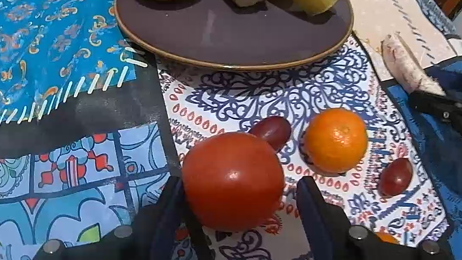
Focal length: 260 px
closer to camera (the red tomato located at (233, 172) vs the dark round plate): The red tomato
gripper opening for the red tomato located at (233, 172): 40 millimetres
